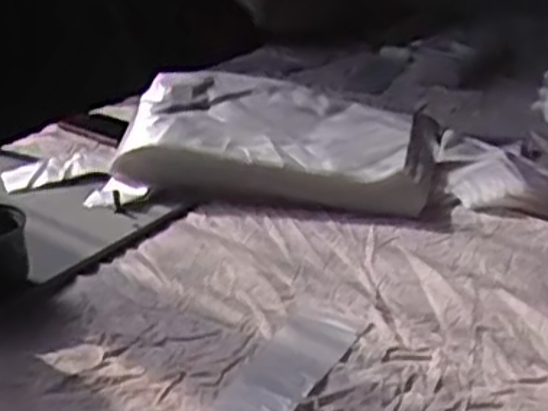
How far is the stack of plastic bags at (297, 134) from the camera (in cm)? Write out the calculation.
Endpoints: (129, 124), (434, 167)
Actual size ≈ 39.0 cm
Apparent size = √((434 - 129)² + (167 - 124)²) = 308 px
Focal length ≈ 850 px
Depth = focal length × actual size / apparent size = 850 × 39.0 / 308 = 107.6 cm
